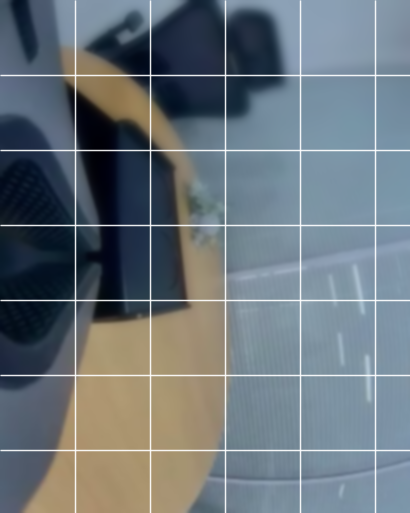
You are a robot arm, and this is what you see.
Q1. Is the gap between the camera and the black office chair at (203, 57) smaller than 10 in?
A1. Nope

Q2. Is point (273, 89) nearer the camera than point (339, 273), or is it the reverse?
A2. Going with point (339, 273).

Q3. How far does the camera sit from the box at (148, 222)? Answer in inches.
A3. 10.1 in or so.

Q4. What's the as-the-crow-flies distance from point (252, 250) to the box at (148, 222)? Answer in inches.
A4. Somewhere around 30.0 in.

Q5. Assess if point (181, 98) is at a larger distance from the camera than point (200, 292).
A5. Yep

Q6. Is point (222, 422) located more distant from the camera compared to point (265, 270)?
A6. Nope

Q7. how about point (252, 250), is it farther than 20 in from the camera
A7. Yep

